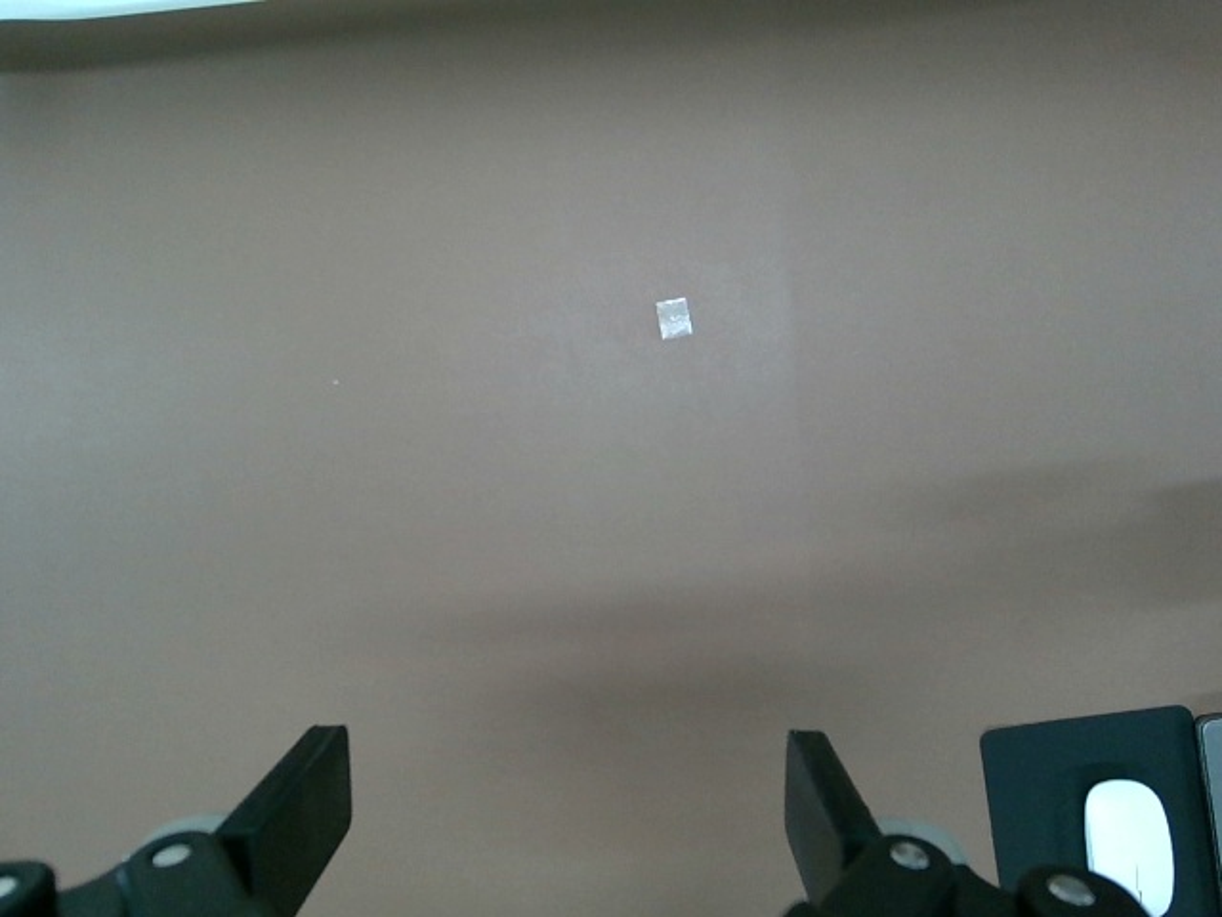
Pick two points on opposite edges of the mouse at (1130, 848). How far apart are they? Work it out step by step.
Real span ≈ 6.2 cm
Endpoints: (1087, 848), (1173, 848)
Span in the image = 1173 − 1087 = 86 px
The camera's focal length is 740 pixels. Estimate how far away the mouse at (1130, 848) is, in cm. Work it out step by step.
Depth = focal length × real span / span in the image = 740 × 6.2 / 86 = 53.3 cm
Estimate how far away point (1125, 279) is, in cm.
55.8
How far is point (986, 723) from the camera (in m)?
0.580
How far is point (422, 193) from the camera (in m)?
0.589
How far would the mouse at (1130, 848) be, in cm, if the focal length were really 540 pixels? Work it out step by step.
Depth = focal length × real span / span in the image = 540 × 6.2 / 86 = 38.9 cm
